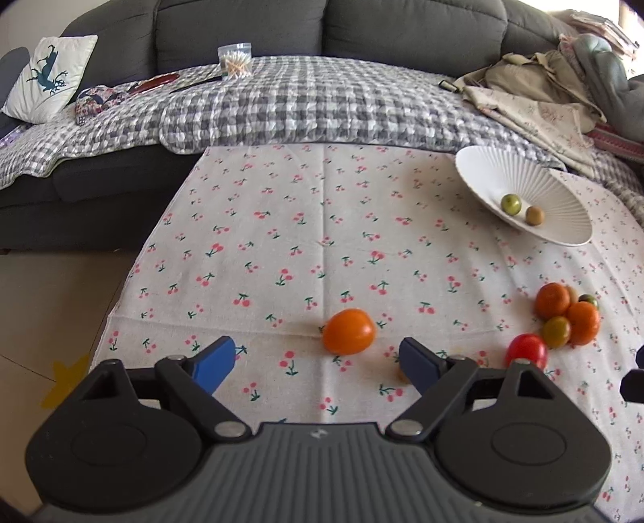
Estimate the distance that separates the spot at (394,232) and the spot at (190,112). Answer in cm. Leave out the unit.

37.9

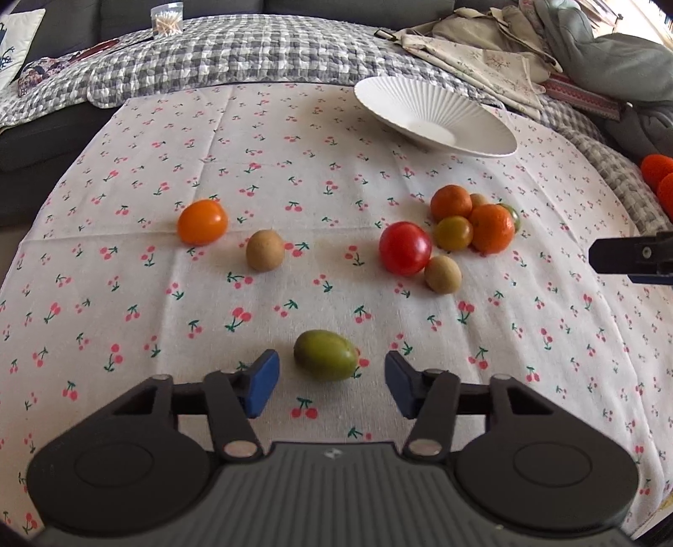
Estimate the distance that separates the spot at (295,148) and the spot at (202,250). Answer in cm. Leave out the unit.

15.5

